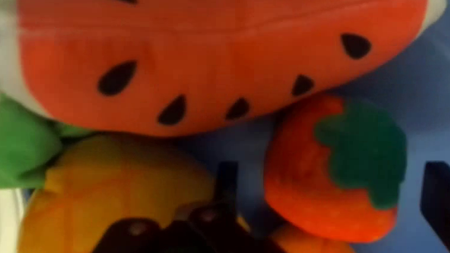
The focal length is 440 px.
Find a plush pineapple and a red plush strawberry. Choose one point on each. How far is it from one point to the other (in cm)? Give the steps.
Plush pineapple: pixel (102, 210), depth ≈ 14.3 cm
Red plush strawberry: pixel (304, 181), depth ≈ 16.2 cm
Offset across the image ≈ 6.9 cm
Depth offset = 16.2 − 14.3 = 1.9 cm
Total distance = √(offset across the image² + depth offset²) = √(6.9² + 1.9²) = 7.2 cm
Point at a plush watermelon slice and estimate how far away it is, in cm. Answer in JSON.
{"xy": [233, 43], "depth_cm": 12.6}
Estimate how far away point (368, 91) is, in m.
0.187
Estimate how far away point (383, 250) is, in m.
0.222
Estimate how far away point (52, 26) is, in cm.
11.1
